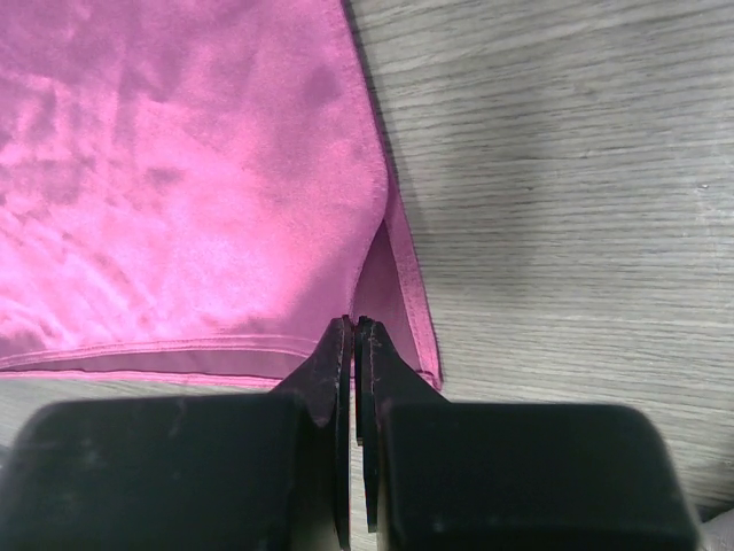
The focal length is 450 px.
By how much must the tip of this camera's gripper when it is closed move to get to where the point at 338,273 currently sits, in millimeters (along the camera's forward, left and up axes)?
(19, 8, 18)

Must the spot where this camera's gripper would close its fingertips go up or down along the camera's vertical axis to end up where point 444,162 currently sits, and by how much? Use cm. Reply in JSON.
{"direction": "up", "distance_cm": 5.4}

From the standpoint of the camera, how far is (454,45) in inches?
4.98

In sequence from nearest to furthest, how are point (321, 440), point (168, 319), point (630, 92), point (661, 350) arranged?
1. point (321, 440)
2. point (630, 92)
3. point (661, 350)
4. point (168, 319)

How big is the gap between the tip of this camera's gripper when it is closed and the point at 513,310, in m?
0.05

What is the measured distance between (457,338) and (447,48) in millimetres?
99

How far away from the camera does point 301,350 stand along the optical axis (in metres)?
0.20

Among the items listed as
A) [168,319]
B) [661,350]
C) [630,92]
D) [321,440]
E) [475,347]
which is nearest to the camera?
[321,440]

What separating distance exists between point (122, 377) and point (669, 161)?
0.988 ft

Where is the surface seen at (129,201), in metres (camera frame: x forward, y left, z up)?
(0.199, 0.107, 0.033)

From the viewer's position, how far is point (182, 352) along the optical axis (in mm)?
236

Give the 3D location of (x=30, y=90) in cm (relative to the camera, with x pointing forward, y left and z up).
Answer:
(18.9, 14.4, 7.9)

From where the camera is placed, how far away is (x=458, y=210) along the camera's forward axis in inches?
5.82

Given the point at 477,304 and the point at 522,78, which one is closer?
the point at 522,78

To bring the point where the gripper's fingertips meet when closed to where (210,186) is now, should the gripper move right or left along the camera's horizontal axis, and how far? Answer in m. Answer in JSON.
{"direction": "left", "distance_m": 0.060}

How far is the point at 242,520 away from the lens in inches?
1.16

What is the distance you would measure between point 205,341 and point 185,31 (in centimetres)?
13.8

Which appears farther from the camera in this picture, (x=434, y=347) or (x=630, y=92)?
(x=434, y=347)

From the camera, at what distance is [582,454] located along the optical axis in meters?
0.03

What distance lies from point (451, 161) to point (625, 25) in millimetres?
55

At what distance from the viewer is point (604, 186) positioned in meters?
0.13

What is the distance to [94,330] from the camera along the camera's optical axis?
264mm

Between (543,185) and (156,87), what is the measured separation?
0.459ft

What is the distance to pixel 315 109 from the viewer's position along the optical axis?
0.15 meters

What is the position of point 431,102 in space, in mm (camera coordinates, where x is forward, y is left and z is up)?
(136, -19, 52)

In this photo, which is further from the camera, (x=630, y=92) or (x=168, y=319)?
(x=168, y=319)

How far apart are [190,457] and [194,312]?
0.20m
